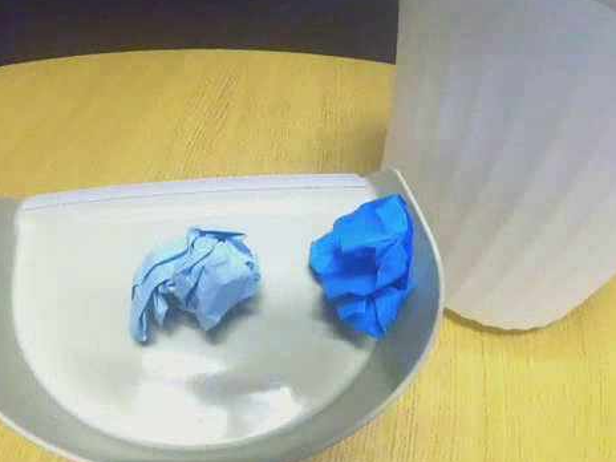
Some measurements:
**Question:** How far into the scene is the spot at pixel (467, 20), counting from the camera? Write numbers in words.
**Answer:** Eleven centimetres.

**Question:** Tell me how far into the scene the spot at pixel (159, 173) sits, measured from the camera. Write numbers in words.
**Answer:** Twenty-six centimetres.

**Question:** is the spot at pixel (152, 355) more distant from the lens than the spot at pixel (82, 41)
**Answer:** No.

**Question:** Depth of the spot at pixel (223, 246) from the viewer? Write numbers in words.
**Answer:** Seventeen centimetres.

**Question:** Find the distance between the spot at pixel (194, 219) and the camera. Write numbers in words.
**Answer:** Nineteen centimetres.

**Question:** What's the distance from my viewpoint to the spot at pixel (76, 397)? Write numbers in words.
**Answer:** Fourteen centimetres.

